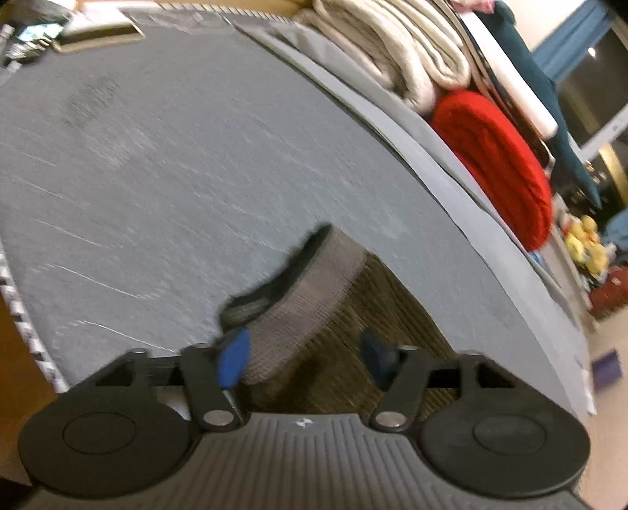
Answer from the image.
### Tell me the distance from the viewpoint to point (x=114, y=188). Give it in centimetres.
24.2 centimetres

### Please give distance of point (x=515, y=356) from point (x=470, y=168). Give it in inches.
24.1 inches

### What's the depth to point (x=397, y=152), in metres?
0.622 metres

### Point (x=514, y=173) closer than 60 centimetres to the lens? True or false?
False

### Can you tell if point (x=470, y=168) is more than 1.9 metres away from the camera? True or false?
False

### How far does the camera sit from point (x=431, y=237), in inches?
19.9 inches

